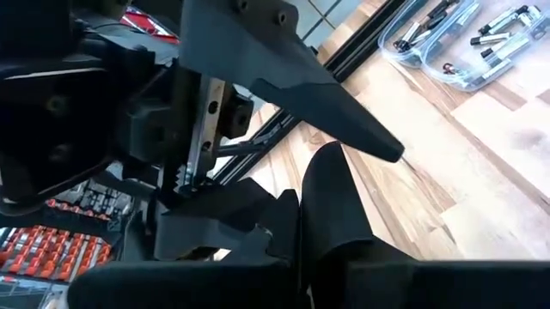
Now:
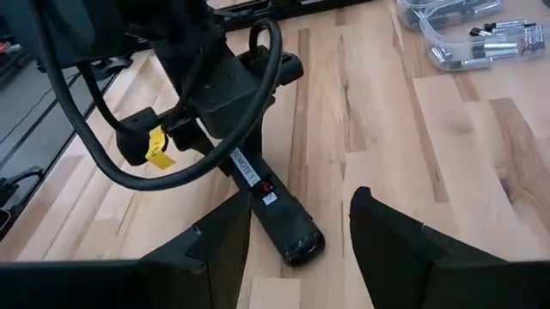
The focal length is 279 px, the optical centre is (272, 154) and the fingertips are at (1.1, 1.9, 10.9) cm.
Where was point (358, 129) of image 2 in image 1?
[435, 185]
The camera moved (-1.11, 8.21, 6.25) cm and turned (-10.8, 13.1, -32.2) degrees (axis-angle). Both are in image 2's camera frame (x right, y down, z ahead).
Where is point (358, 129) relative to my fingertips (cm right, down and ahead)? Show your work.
Same point in image 1: (435, 185)
Lens distortion: small
Corrected for the turn = (435, 185) rotated by (10.8, -13.1, 32.2) degrees = (336, 191)
Parallax in y = 191 - 129 = 62 px
Pixels from centre = 191 - 154 = 37 px
Depth = (focal length × move down - pixels from centre × move ahead) / parallax = (279 × 8.21 - 37 × 6.25) / 62 = (2290.59 - 231.25) / 62 = 2059.34 / 62 = 33.2 cm
Right of the camera = (x - centre x) × depth / focal length = (358 - 272) × 33.2 / 279 = 10.2 cm
Down from the camera = (y - centre y) × depth / focal length = (129 - 154) × 33.2 / 279 = -3.0 cm
From the fingertips = (right, down, depth) - fingertips = (10.2, -3.0, 33.2) - (1.1, 1.9, 10.9) = (9.1, -4.9, 22.3) cm
Between the fingers? no
